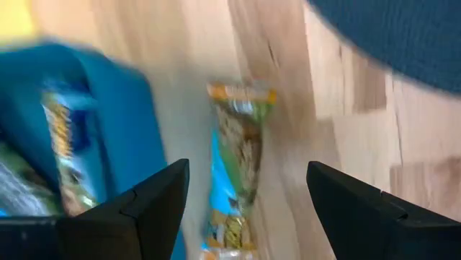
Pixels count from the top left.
the multicolour granola bar at pixel [235, 170] z-depth	151 millimeters
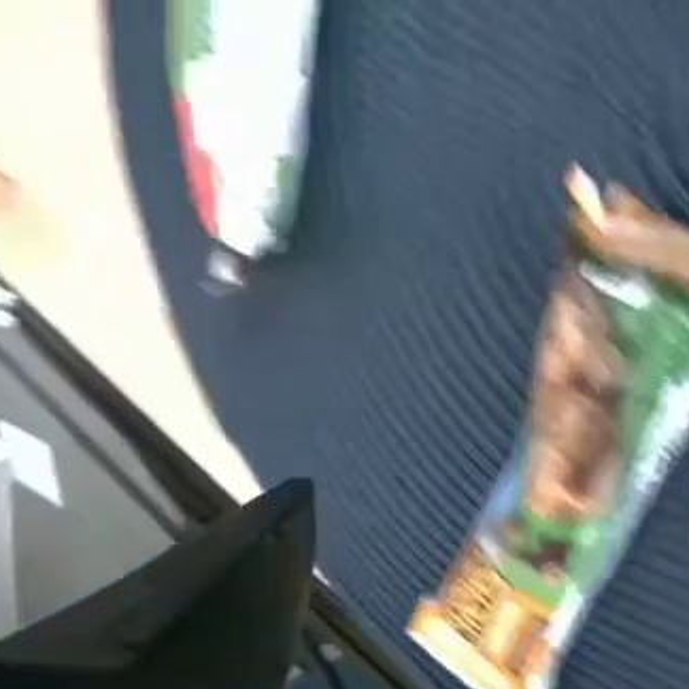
the green-brown bar at pixel [600, 458] z-depth	142 millimeters
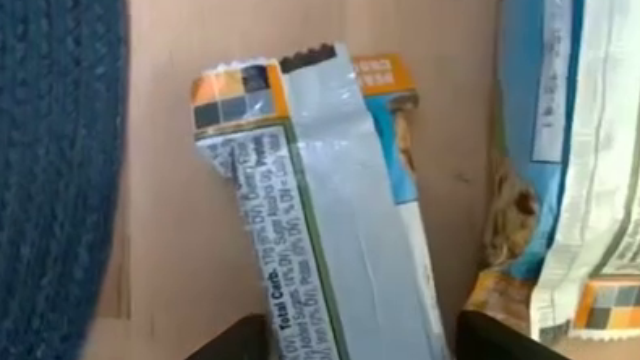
the silver-backed granola bar at pixel [337, 274] z-depth	88 millimeters
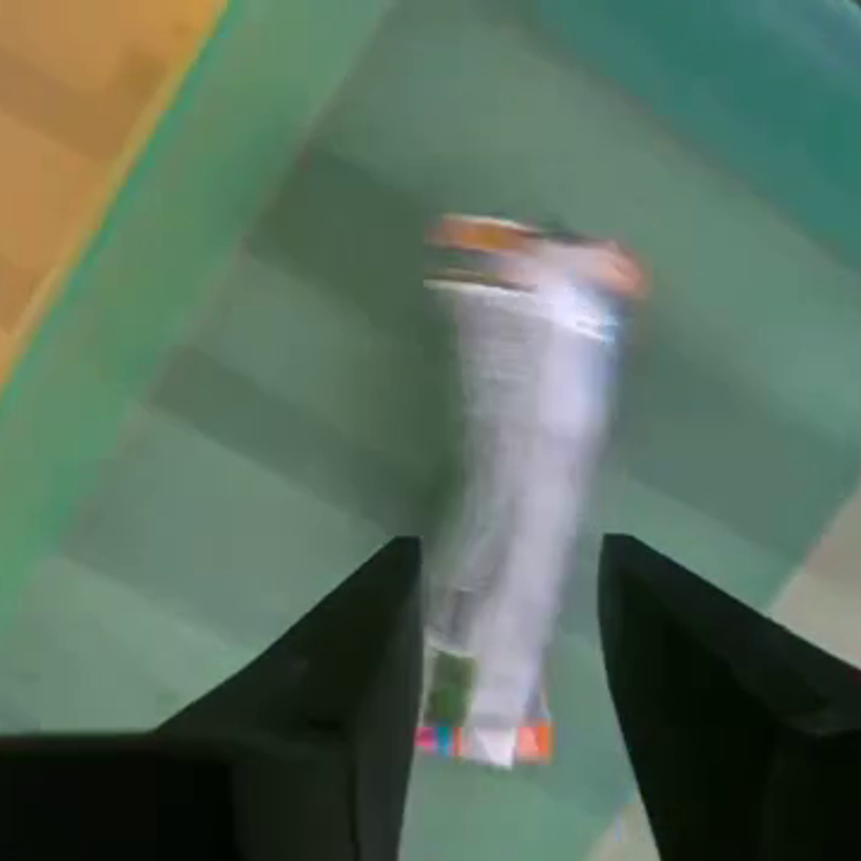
the silver-white granola bar at pixel [517, 410] z-depth	155 millimeters
